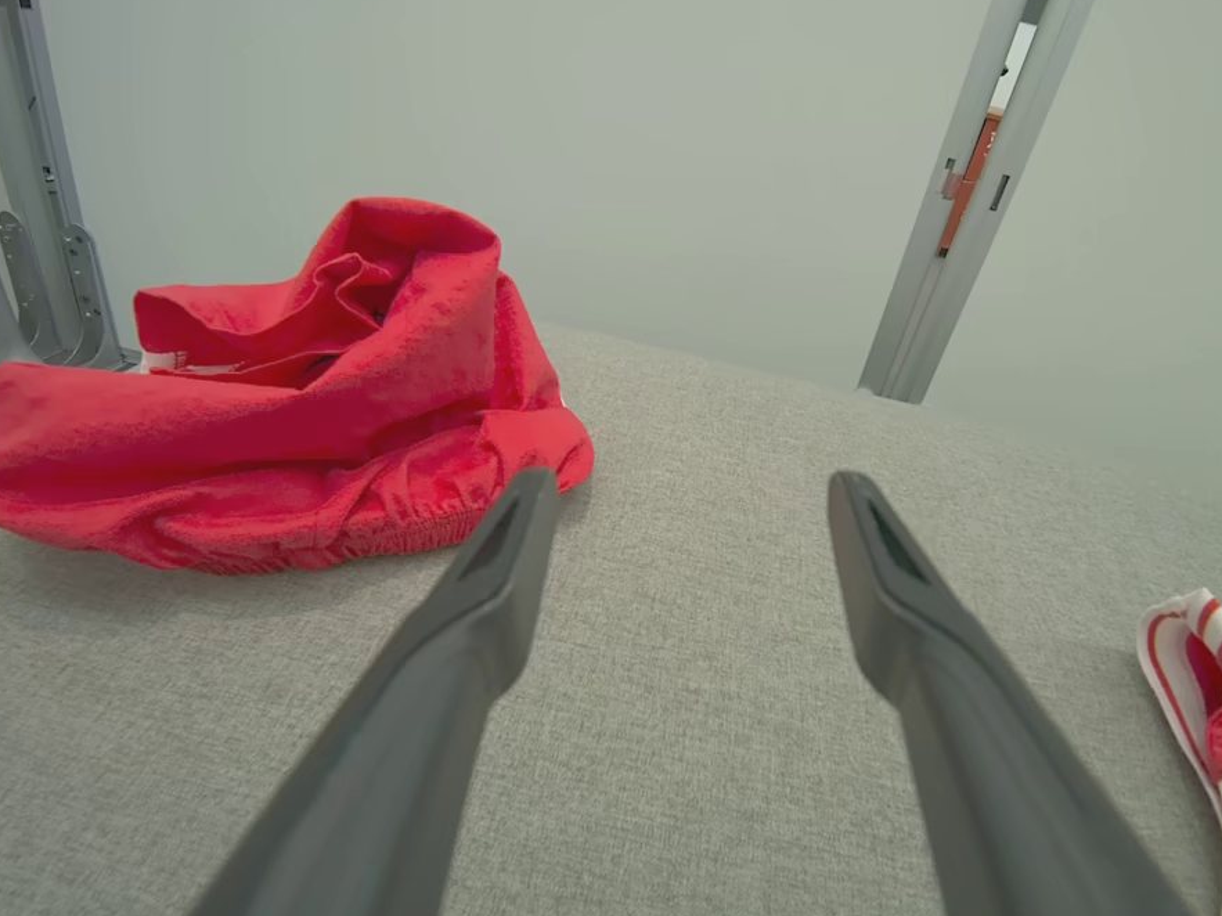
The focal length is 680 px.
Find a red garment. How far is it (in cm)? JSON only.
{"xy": [342, 410], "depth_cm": 23.0}
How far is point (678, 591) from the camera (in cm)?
27.3
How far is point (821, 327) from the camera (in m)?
0.793
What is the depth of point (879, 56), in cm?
64.6
